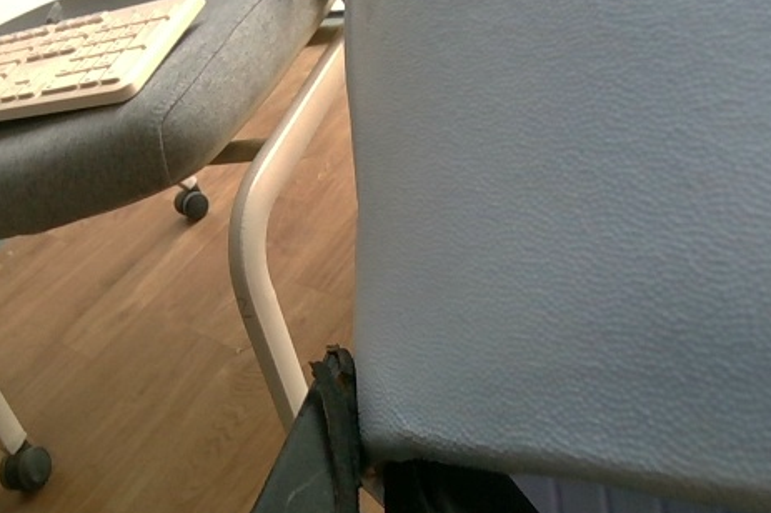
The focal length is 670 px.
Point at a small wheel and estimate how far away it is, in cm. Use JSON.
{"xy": [24, 468], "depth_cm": 83.4}
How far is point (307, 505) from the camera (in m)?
0.067
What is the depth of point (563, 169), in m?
0.065
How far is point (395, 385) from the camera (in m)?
0.075
